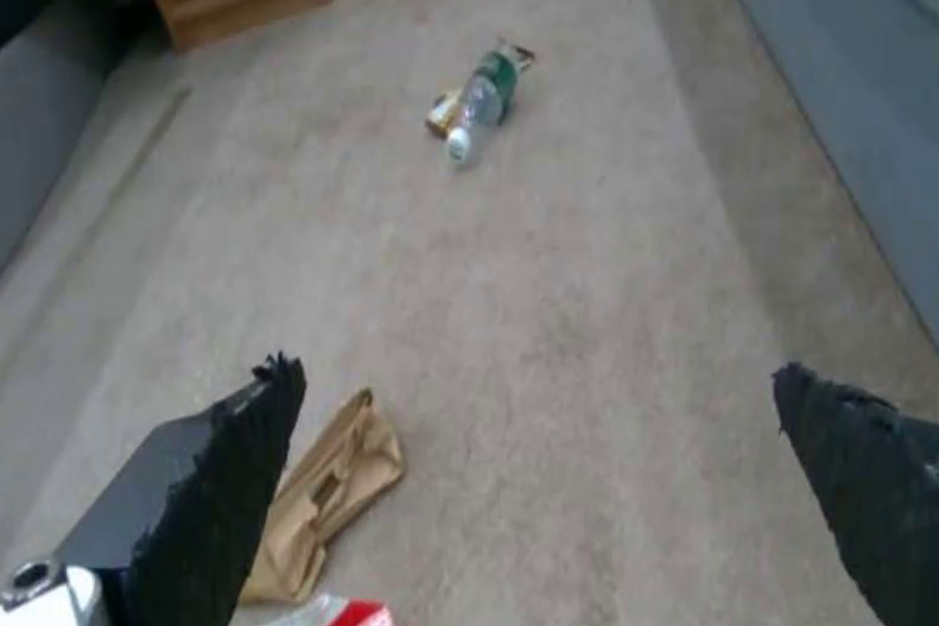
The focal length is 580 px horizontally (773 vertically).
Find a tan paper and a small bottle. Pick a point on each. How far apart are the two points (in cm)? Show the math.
Tan paper: at (353, 461), depth ≈ 51.5 cm
Small bottle: at (483, 102), depth ≈ 80.7 cm
Difference in the image plane ≈ 36.3 cm
Depth difference = 80.7 − 51.5 = 29.2 cm
Distance = √(difference in the image plane² + depth difference²) = √(36.3² + 29.2²) = 46.6 cm
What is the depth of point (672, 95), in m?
0.780
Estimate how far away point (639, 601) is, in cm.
41.7
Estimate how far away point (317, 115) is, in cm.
101.2
